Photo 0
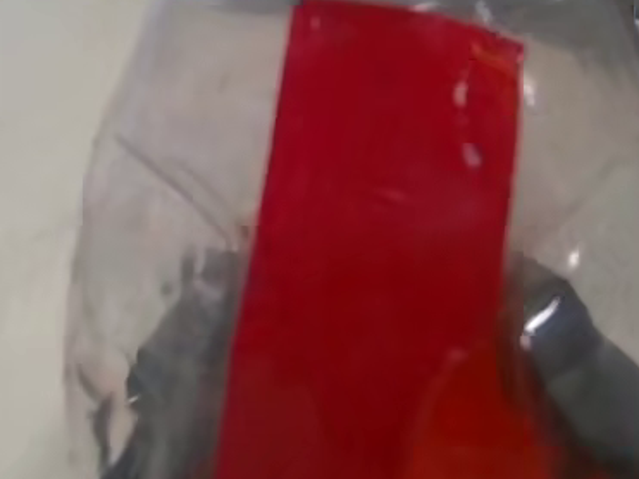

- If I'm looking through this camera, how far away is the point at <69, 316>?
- Approximately 258 millimetres
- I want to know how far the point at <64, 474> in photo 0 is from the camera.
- Approximately 232 millimetres
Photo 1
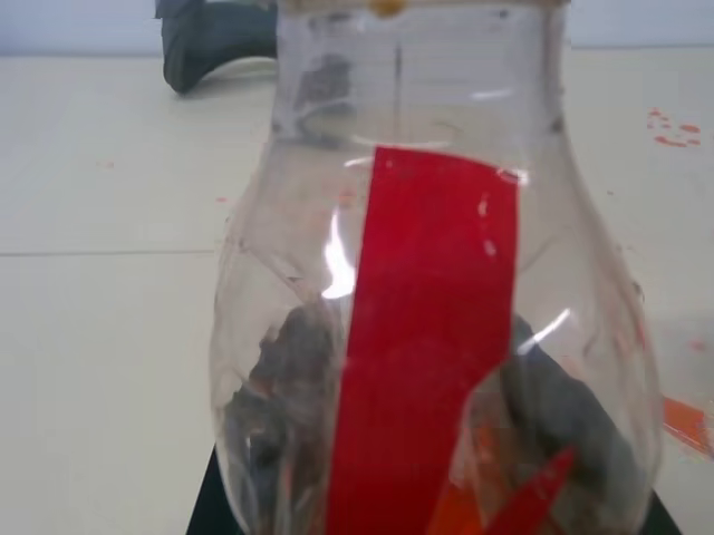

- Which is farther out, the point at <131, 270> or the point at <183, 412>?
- The point at <131, 270>
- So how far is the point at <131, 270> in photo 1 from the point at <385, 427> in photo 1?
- Approximately 208 millimetres
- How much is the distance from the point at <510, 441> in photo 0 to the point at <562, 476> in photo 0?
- Approximately 9 millimetres
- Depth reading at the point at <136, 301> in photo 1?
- Approximately 220 millimetres
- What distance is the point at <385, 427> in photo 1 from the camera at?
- Approximately 76 millimetres
